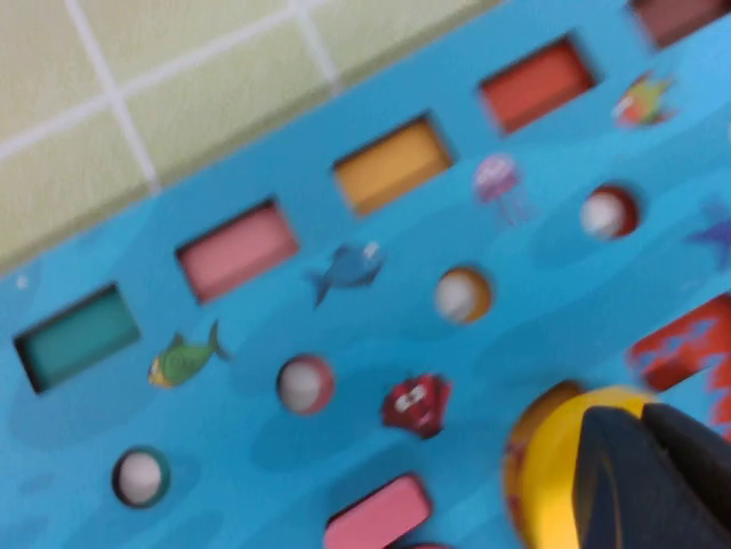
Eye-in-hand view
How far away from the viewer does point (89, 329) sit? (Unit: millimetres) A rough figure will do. 155 millimetres.
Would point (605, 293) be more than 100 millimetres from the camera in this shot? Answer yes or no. Yes.
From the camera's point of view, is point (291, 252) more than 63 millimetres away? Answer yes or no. Yes.
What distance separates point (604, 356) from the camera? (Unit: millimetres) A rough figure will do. 149 millimetres.
